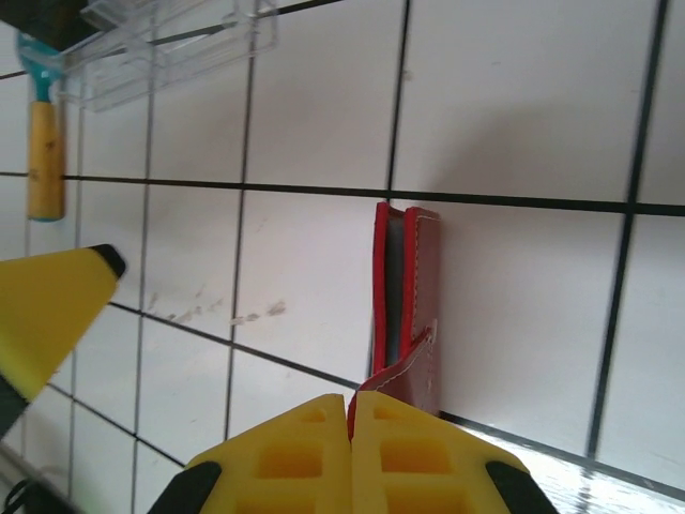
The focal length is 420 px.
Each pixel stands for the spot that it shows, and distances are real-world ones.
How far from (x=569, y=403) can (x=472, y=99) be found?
133mm

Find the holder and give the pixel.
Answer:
(420, 281)

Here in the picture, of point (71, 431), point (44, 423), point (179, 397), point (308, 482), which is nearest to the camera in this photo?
point (308, 482)

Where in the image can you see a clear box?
(172, 48)

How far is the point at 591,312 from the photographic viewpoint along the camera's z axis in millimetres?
162

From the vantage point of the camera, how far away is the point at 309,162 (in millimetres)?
232

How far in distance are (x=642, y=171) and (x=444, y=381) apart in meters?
0.116

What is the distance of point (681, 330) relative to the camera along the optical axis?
148mm

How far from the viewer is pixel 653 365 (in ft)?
0.499

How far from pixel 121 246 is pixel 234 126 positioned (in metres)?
0.148

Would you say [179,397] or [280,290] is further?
[179,397]

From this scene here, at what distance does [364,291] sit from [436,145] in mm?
79

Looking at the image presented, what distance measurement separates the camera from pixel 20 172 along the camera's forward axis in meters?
0.425

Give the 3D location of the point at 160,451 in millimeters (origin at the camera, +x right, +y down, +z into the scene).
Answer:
(-137, 143, 315)

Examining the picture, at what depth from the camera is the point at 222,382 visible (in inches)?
10.86

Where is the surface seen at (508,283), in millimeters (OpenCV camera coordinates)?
(70, 9, 178)

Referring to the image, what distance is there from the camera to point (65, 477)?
397mm

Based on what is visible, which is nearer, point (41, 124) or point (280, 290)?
point (280, 290)

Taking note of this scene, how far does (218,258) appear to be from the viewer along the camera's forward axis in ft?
0.895
